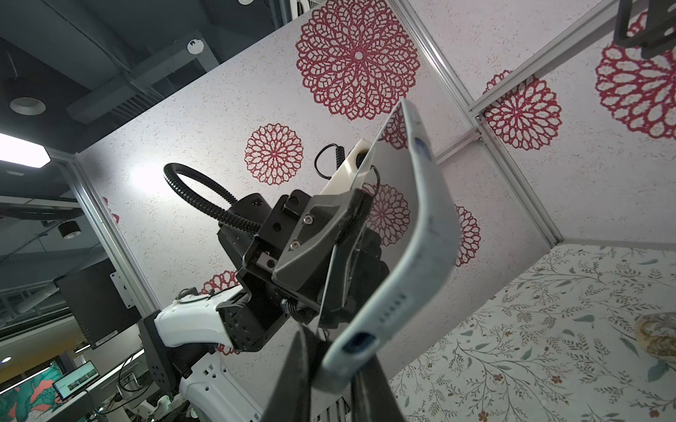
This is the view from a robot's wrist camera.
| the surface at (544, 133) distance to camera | 63.1 centimetres |
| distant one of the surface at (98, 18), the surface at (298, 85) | the surface at (98, 18) |
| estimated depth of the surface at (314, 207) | 19.1 centimetres |
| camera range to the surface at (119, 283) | 78.3 centimetres |
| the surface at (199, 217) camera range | 72.1 centimetres |
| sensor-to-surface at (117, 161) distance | 71.7 centimetres |
